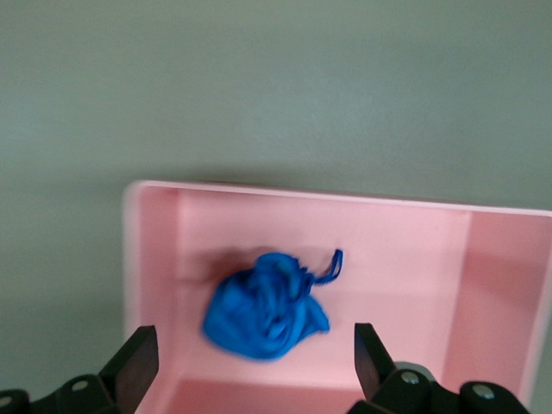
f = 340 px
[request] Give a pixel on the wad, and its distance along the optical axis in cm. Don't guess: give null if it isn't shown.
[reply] [263, 306], 31.3 centimetres
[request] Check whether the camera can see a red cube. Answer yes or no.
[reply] No
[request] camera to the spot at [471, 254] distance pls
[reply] Depth: 33.5 centimetres.
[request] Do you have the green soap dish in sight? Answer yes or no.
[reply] No
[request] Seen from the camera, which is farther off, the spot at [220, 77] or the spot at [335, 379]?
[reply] Probably the spot at [335, 379].
